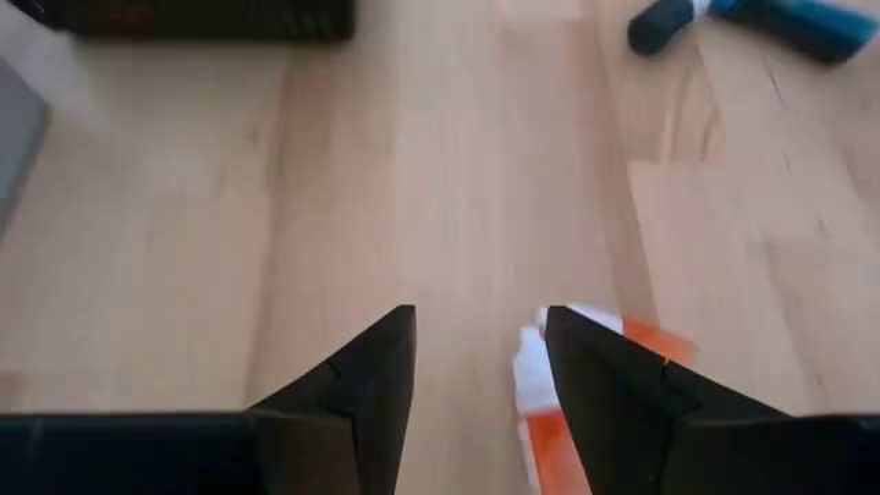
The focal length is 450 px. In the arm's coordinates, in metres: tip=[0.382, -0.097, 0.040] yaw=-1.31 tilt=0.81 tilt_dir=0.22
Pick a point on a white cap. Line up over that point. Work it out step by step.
White cap: pixel (532, 376)
Spot straight below the gripper: (469, 367)
Error right in the picture ≈ 0.021 m
Error up in the picture ≈ -0.003 m
Picture right, in the arm's axes = (cos(yaw), sin(yaw)) = (cos(-1.31), sin(-1.31)) = (0.258, -0.966)
Picture up, in the arm's axes = (-sin(yaw), cos(yaw)) = (0.966, 0.258)
Move = error right × picture right + error up × picture up = 0.021 × (0.258, -0.966) + (-0.003) × (0.966, 0.258) = (0.003, -0.021) m
Target = tip + move = (0.382, -0.097) + (0.003, -0.021) = (0.385, -0.118) m
Length of the move = √(0.003² + (-0.021)²) = 0.021 m
Lined up already (within 0.02 m)? 0.021 ≥ 0.02, so no
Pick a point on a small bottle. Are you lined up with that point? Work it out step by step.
Small bottle: pixel (554, 455)
Spot straight below the gripper: (469, 367)
Error right in the picture ≈ 0.026 m
Error up in the picture ≈ -0.027 m
Picture right, in the arm's axes = (cos(yaw), sin(yaw)) = (cos(-1.31), sin(-1.31)) = (0.258, -0.966)
Picture up, in the arm's axes = (-sin(yaw), cos(yaw)) = (0.966, 0.258)
Move = error right × picture right + error up × picture up = 0.026 × (0.258, -0.966) + (-0.027) × (0.966, 0.258) = (-0.019, -0.032) m
Target = tip + move = (0.382, -0.097) + (-0.019, -0.032) = (0.363, -0.129) m
Length of the move = √((-0.019)² + (-0.032)²) = 0.037 m
Lined up (within 0.02 m)? 0.037 ≥ 0.02, so no
